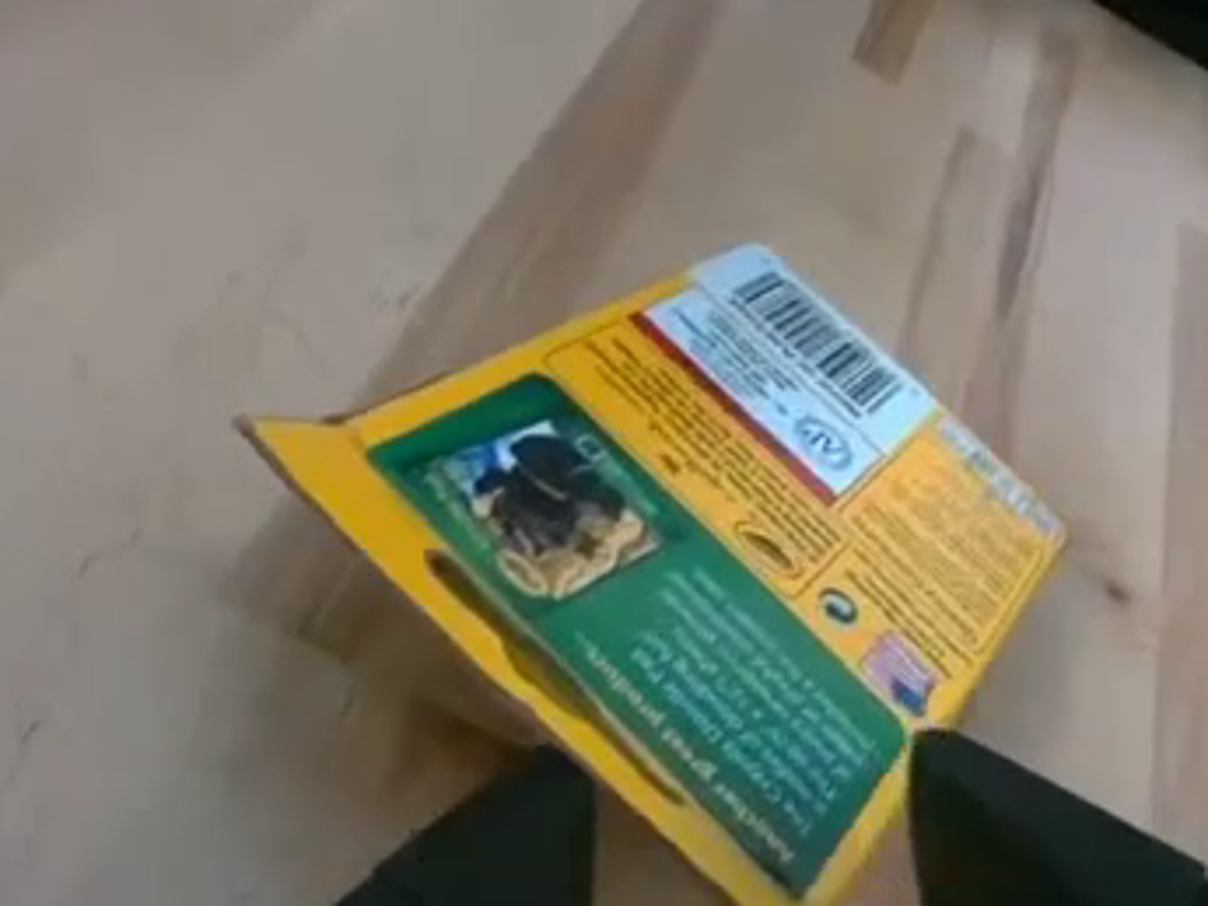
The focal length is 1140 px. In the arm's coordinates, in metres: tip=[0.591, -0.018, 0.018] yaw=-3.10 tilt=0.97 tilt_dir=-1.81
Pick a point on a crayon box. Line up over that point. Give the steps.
Crayon box: pixel (684, 599)
Where the gripper would land: (704, 819)
Gap right in the picture ≈ -0.002 m
Gap up in the picture ≈ 0.027 m
Picture right, in the arm's axes = (cos(yaw), sin(yaw)) = (cos(-3.10), sin(-3.10)) = (-0.999, -0.042)
Picture up, in the arm's axes = (-sin(yaw), cos(yaw)) = (0.042, -0.999)
Move = gap right × picture right + gap up × picture up = -0.002 × (-0.999, -0.042) + 0.027 × (0.042, -0.999) = (0.003, -0.027) m
Target = tip + move = (0.591, -0.018) + (0.003, -0.027) = (0.594, -0.045) m
Length of the move = √(0.003² + (-0.027)²) = 0.027 m
Already lined up (within 0.02 m)? 0.027 ≥ 0.02, so no
